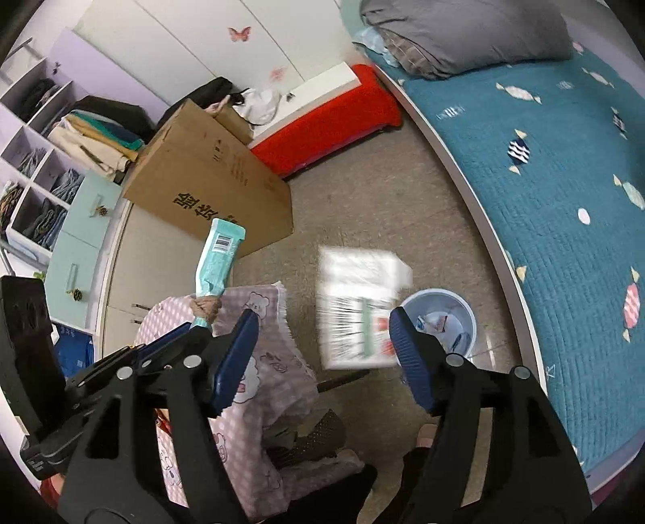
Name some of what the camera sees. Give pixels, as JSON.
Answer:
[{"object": "open shelves", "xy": [36, 169]}, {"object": "teal quilted cover", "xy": [564, 202]}]

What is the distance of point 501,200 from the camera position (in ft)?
1.530

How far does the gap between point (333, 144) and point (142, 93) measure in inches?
48.70

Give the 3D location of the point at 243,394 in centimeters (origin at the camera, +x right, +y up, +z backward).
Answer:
(-11.4, -20.8, -29.5)

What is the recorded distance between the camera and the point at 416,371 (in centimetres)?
7.9

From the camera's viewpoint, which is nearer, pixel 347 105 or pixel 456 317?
pixel 456 317

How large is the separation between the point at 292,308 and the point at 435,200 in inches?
32.69

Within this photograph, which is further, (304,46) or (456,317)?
(304,46)

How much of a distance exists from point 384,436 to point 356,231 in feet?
2.982

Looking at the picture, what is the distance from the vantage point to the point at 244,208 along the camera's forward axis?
1.141m

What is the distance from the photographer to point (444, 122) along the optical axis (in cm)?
62.5

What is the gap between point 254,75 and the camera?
1156 mm

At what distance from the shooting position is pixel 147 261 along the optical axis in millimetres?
945

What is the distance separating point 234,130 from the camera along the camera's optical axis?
3.739 ft

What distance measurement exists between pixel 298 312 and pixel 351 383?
418mm

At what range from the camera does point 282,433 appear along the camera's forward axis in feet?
1.507

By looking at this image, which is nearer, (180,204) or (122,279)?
(122,279)

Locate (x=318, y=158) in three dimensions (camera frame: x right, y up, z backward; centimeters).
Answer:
(-3.3, 51.8, -137.2)
